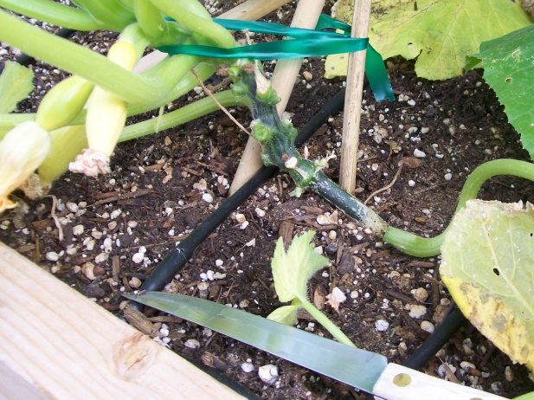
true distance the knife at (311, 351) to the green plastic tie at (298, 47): 21.1 centimetres
